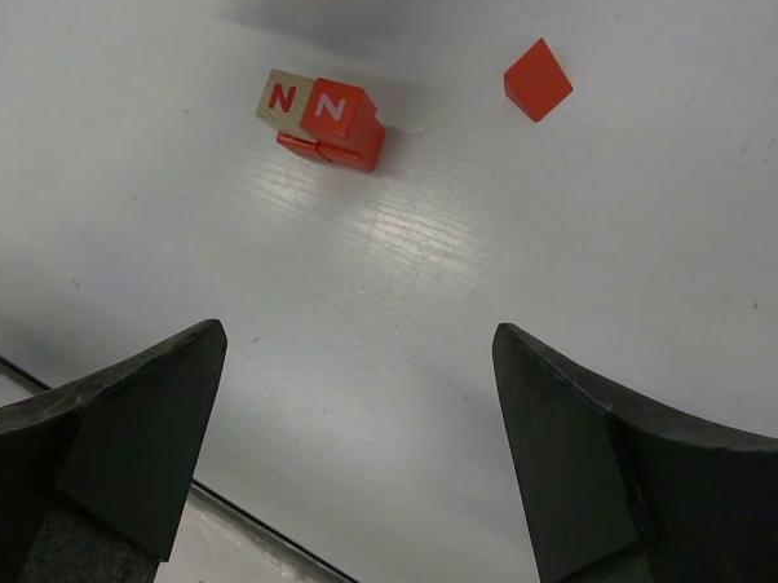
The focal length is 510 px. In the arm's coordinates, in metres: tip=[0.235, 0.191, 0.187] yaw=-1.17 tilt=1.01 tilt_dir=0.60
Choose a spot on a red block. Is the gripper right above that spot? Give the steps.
Red block: pixel (538, 84)
Going straight down, the gripper lands at: (452, 329)
Gap right in the image ≈ 0.055 m
Gap up in the image ≈ 0.143 m
Image right, in the arm's axes = (cos(yaw), sin(yaw)) = (cos(-1.17), sin(-1.17)) = (0.390, -0.921)
Image up, in the arm's axes = (-sin(yaw), cos(yaw)) = (0.921, 0.390)
Move = gap right × image right + gap up × image up = 0.055 × (0.390, -0.921) + 0.143 × (0.921, 0.390) = (0.153, 0.005) m
Goal = tip + move = (0.235, 0.191) + (0.153, 0.005) = (0.388, 0.196) m
Distance to move = √(0.153² + 0.005²) = 0.153 m
Lined up (within 0.02 m)? 0.153 ≥ 0.02, so no
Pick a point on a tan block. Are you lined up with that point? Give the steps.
Tan block: pixel (282, 105)
Going straight down, the gripper lands at: (452, 329)
Gap right in the image ≈ -0.084 m
Gap up in the image ≈ 0.127 m
Image right, in the arm's axes = (cos(yaw), sin(yaw)) = (cos(-1.17), sin(-1.17)) = (0.390, -0.921)
Image up, in the arm's axes = (-sin(yaw), cos(yaw)) = (0.921, 0.390)
Move = gap right × image right + gap up × image up = -0.084 × (0.390, -0.921) + 0.127 × (0.921, 0.390) = (0.084, 0.127) m
Goal = tip + move = (0.235, 0.191) + (0.084, 0.127) = (0.319, 0.318) m
Distance to move = √(0.084² + 0.127²) = 0.152 m
Lined up (within 0.02 m)? 0.152 ≥ 0.02, so no
